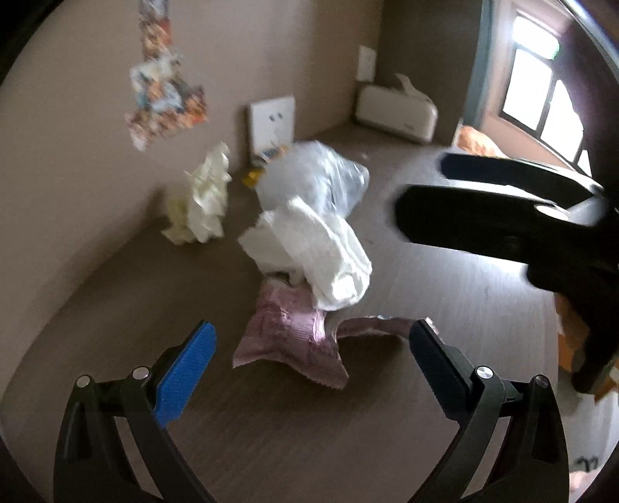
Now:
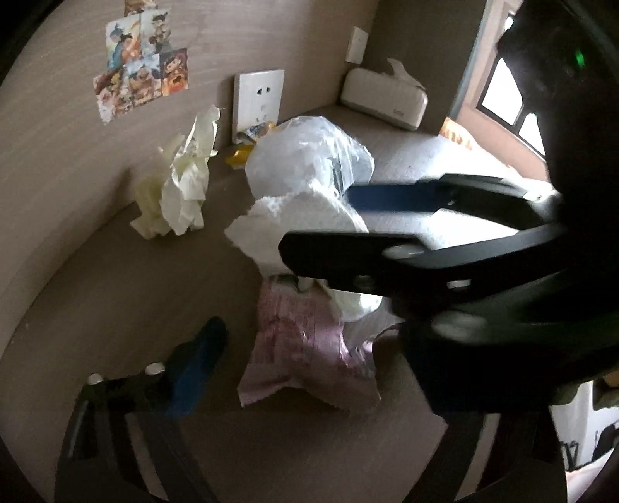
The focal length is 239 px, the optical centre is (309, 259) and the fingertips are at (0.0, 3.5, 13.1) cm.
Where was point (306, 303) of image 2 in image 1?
[292, 294]
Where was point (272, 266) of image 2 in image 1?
[269, 265]
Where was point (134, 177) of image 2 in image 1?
[165, 194]
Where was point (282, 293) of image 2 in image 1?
[275, 285]
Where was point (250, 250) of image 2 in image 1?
[253, 253]
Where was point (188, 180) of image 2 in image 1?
[208, 199]
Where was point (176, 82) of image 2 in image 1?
[196, 115]
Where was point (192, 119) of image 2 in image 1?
[206, 151]
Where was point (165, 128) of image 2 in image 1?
[190, 153]
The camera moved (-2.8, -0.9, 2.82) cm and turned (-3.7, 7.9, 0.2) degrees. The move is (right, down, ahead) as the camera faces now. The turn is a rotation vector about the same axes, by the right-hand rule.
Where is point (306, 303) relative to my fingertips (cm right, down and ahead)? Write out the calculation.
In image 1: (292, 294)
Lens distortion: small
Without the rotation = (292, 294) rotated by (3.7, -7.9, -0.2) degrees = (259, 279)
Parallax in x = 259 - 306 = -47 px
Pixels from centre = 259 - 309 = -50 px
Depth = (focal length · move right - pixels from centre · move ahead) / parallax = (239 · (-2.8) - (-50) · 2.82) / (-47) = (-669.2 - (-141)) / (-47) = -528.2 / (-47) = 11.2 cm
Right of the camera = (x - centre x) · depth / focal length = (306 - 309) · 11.2 / 239 = -0.1 cm
Down from the camera = (y - centre y) · depth / focal length = (303 - 259) · 11.2 / 239 = 2.1 cm
Offset = (right, down, depth) - fingertips = (-0.1, 2.1, 11.2) - (0.0, 3.5, 13.1) = (-0.1, -1.4, -1.9) cm
Between the fingers? no
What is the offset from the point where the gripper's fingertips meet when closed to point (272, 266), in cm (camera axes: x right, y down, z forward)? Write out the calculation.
In image 1: (269, 265)
Lens distortion: small
Without the rotation = (269, 265) rotated by (3.7, -7.9, -0.2) degrees = (234, 250)
Parallax in x = 234 - 272 = -38 px
Pixels from centre = 234 - 309 = -75 px
Depth = (focal length · move right - pixels from centre · move ahead) / parallax = (239 · (-2.8) - (-75) · 2.82) / (-38) = (-669.2 - (-211.5)) / (-38) = -457.7 / (-38) = 12.0 cm
Right of the camera = (x - centre x) · depth / focal length = (272 - 309) · 12.0 / 239 = -1.9 cm
Down from the camera = (y - centre y) · depth / focal length = (266 - 259) · 12.0 / 239 = 0.4 cm
Offset = (right, down, depth) - fingertips = (-1.9, 0.4, 12.0) - (0.0, 3.5, 13.1) = (-1.9, -3.1, -1.1) cm
Between the fingers? no
